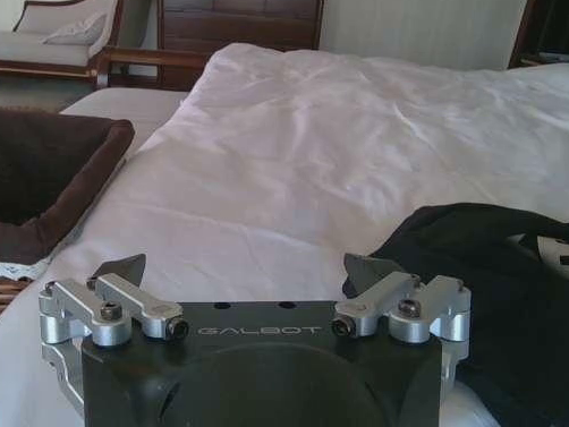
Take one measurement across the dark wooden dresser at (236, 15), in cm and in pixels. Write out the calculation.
Real span ≈ 108.7 cm
Edge pixels: (159, 15), (321, 15)
Apparent span = 321 − 159 = 162 px
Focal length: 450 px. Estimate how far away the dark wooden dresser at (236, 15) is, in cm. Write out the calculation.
Distance from the camera = focal length × real span ÷ apparent span = 450 × 108.7 ÷ 162 = 301.9 cm
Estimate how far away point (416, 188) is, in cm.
55.7
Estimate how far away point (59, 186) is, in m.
0.628
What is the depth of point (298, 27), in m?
2.989
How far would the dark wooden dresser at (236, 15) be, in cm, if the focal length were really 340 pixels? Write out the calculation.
Distance from the camera = focal length × real span ÷ apparent span = 340 × 108.7 ÷ 162 = 228.1 cm
